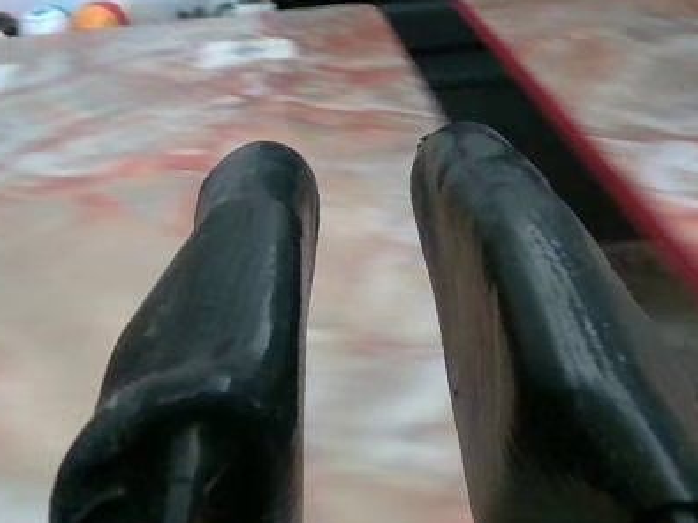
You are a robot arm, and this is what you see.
Which of point <529, 59> and point <322, 140> is the camera farther from?
Point <529, 59>.

How far from the camera would you say point <352, 106> is? Roughly is fine.
About 587 millimeters.

Point <11, 522> or point <99, 129>: which one is farther away from the camera?
Point <99, 129>.

Verify: point <599, 119> has smaller depth from the camera than point <527, 78>.
Yes.

How far from point <527, 78> is point <529, 59>? Roughly is fine.
About 44 millimeters.

